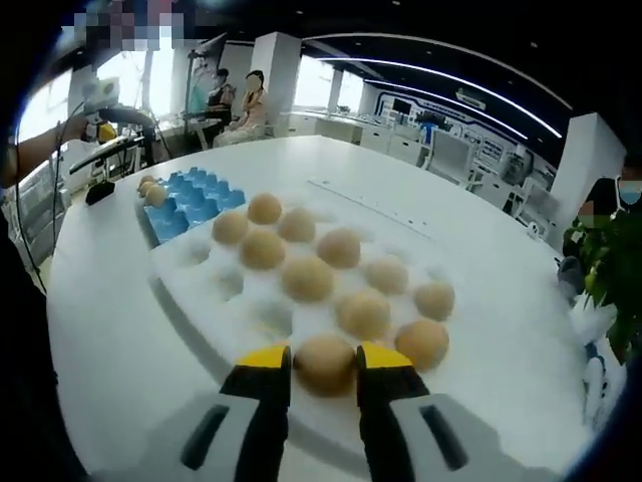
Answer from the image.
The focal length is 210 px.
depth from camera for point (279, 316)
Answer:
14.3cm or so.
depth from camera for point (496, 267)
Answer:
Maybe 29.2cm.
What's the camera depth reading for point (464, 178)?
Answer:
About 142.0cm.
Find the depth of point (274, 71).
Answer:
Somewhere near 301.8cm.
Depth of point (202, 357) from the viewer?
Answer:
Roughly 13.0cm from the viewpoint.
